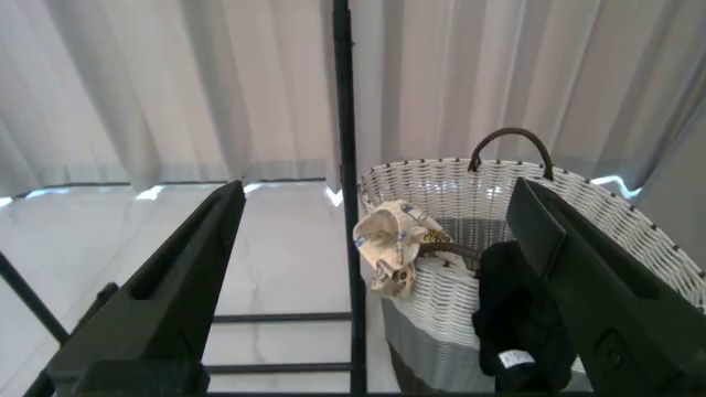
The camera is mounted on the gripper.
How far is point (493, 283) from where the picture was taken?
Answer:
40.0 cm
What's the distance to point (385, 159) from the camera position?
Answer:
140.9 cm
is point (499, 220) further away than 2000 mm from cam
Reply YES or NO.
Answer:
NO
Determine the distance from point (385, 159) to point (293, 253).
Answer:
52.3 cm
